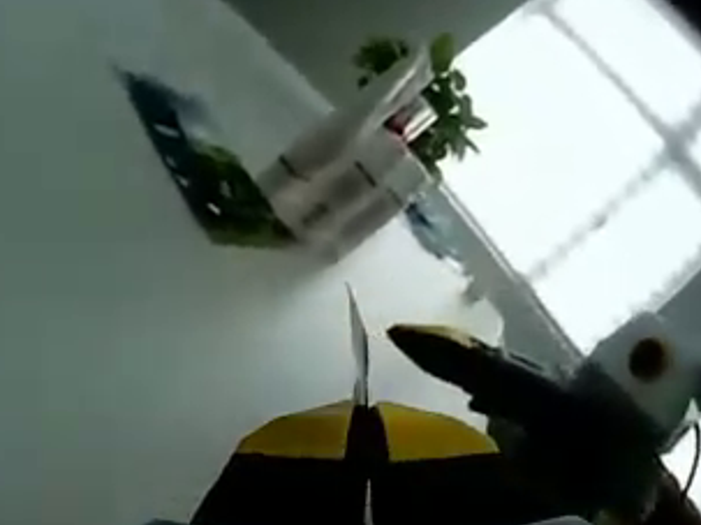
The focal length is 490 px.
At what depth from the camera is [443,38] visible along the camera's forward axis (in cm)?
108.4

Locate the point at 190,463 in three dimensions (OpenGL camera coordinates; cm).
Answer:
(-5.4, -7.1, -15.4)

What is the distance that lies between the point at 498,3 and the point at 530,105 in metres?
0.604

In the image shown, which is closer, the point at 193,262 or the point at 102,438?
the point at 102,438

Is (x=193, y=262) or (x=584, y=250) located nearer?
(x=193, y=262)

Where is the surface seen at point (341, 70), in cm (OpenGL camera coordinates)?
(-5.3, 103.7, -251.7)

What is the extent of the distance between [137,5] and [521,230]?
7.286ft

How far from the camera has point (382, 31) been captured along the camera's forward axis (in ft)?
8.097

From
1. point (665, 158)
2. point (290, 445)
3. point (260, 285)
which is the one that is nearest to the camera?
point (290, 445)

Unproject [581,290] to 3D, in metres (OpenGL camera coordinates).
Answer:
(1.153, -0.172, -2.272)

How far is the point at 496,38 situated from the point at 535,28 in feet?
0.774

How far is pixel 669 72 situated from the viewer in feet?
6.961

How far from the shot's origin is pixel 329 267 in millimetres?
445

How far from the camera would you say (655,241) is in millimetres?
2161

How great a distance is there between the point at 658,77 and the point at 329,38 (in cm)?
187.6

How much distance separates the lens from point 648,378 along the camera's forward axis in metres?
0.231

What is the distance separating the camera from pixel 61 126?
20.5 cm

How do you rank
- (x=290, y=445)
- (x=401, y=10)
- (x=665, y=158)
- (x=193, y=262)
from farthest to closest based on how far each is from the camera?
1. (x=401, y=10)
2. (x=665, y=158)
3. (x=193, y=262)
4. (x=290, y=445)

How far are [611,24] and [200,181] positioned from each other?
2.754m

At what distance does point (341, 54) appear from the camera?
2.519 metres

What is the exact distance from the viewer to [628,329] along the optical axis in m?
0.255

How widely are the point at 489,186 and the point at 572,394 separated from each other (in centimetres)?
227.7

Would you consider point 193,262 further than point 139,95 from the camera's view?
No
